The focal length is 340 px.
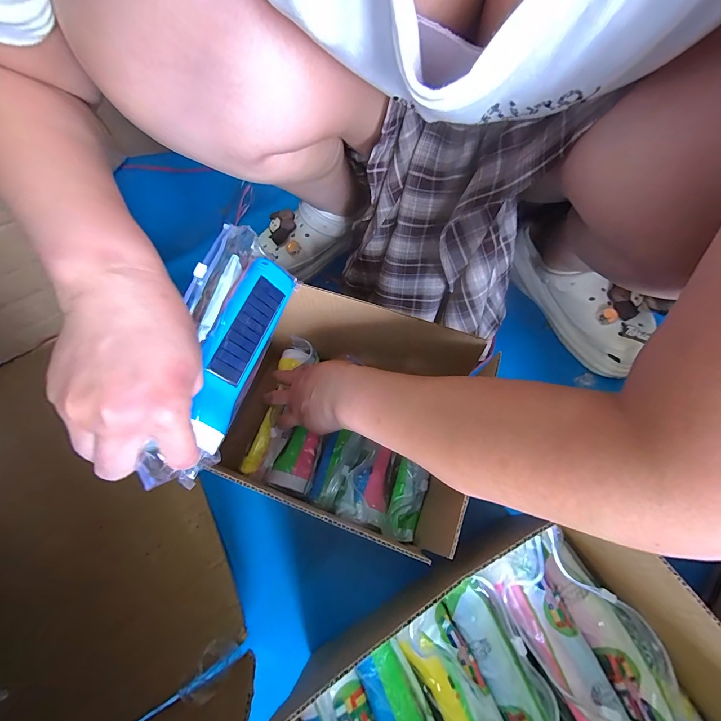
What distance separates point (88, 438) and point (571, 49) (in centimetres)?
29.4

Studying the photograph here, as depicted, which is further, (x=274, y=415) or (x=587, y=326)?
(x=587, y=326)

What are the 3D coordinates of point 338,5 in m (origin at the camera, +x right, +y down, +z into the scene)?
(-0.010, -0.161, 0.155)

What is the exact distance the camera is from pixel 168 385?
184mm

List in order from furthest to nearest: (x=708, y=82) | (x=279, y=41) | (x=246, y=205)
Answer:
(x=246, y=205) > (x=279, y=41) > (x=708, y=82)

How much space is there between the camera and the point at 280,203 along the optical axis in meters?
0.667

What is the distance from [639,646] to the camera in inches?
10.41

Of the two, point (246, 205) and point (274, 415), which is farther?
point (246, 205)

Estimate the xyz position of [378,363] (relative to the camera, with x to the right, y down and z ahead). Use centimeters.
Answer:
(2.1, 0.4, 40.6)

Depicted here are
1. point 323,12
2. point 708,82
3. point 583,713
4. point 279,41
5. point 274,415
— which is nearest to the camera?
point 708,82

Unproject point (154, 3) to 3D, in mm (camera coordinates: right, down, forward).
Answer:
(-94, -162, 155)

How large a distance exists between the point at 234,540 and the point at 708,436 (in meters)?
0.421

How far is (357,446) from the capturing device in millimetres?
392

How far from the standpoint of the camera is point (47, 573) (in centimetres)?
38.5

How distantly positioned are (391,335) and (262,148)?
18.9 centimetres

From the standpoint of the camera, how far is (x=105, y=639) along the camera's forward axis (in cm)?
35.0

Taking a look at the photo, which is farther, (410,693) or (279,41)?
(410,693)

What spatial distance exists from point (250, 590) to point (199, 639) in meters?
0.059

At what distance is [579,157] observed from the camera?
0.201 m

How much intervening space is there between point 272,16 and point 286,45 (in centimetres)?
1.3

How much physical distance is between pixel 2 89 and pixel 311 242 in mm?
351

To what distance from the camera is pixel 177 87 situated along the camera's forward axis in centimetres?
18.6

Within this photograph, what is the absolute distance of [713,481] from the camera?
118 millimetres
